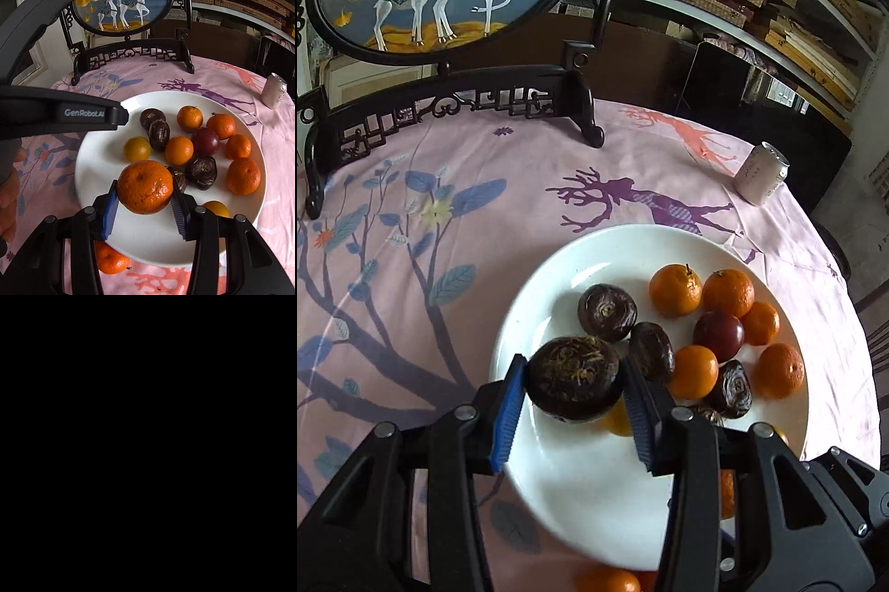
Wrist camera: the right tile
The white plate at 572,478 appears at a camera distance of 140 mm.
The distance between the lens and the bare pink tablecloth at 519,216 is 235 mm.
The estimated depth of the carved dark stand at 443,110 from the camera is 252 mm.
In the comparison between the drink can at 762,175 and pixel 401,329, the closer to the camera is pixel 401,329.
In this image, the depth of pixel 465,218 is roughly 221 mm.
Of pixel 615,144 and pixel 586,394, the one nearer the lens is pixel 586,394.
Ranking pixel 446,132 and pixel 439,413 by depth, the farther comes out as pixel 446,132.
The straight-line distance between the drink can at 762,175 and the carved dark stand at 443,110 is 436 mm.
